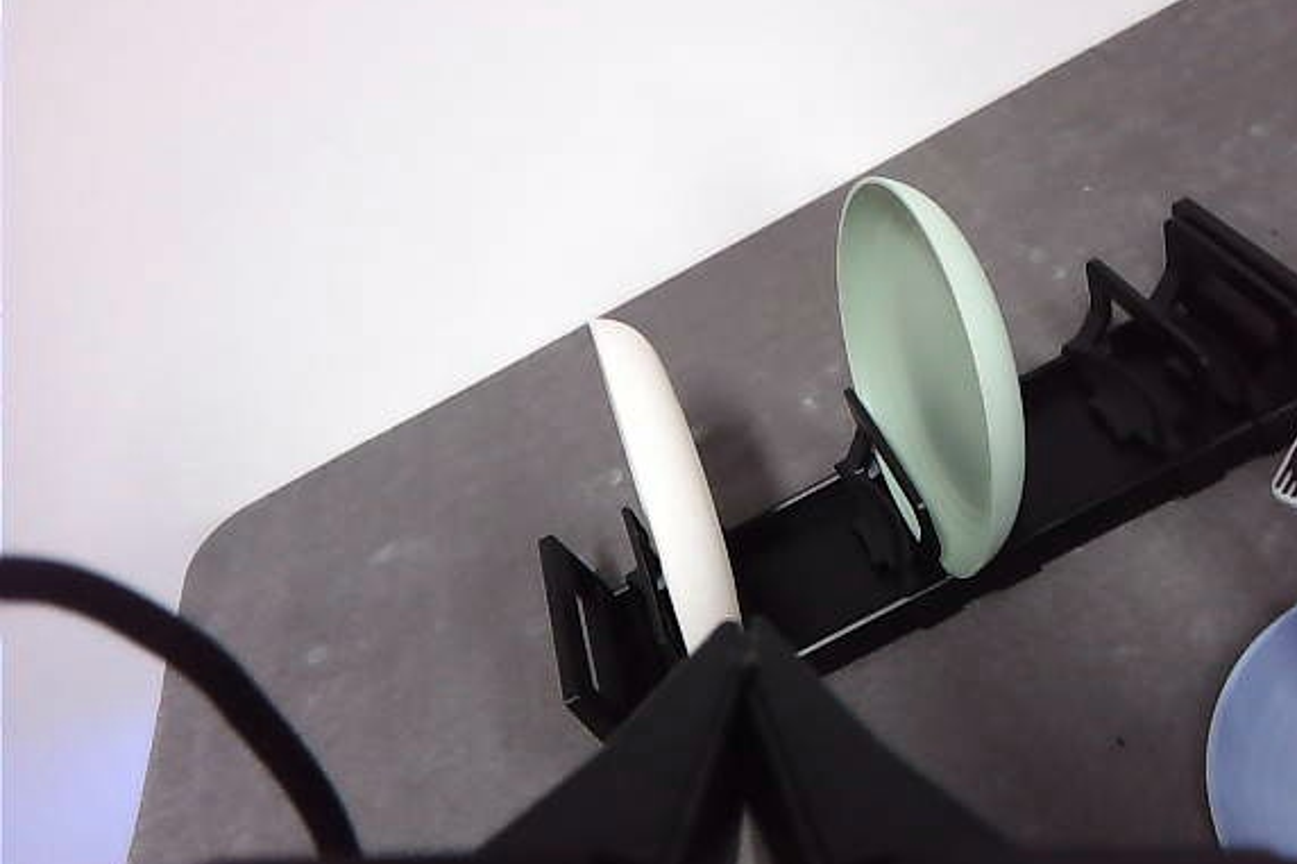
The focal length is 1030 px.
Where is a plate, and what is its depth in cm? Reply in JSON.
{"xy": [930, 354], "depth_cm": 53.0}
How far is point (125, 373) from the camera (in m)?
0.791
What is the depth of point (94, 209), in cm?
71.2
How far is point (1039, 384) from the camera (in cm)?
60.1
